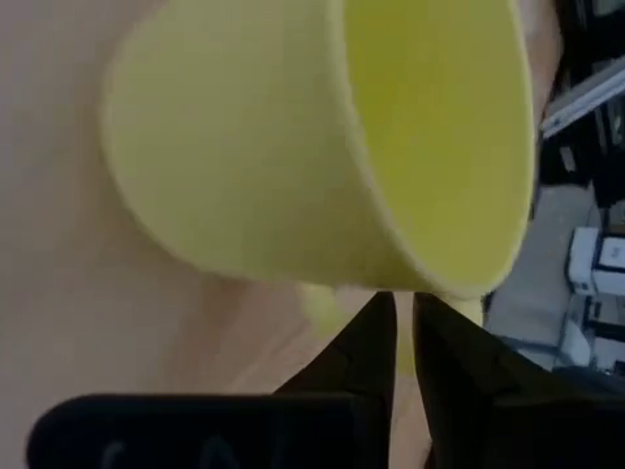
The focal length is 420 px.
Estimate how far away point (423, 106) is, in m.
0.133
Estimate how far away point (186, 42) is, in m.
0.093
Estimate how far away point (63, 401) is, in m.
0.118
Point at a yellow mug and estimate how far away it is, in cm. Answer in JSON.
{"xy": [318, 121], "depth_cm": 7.3}
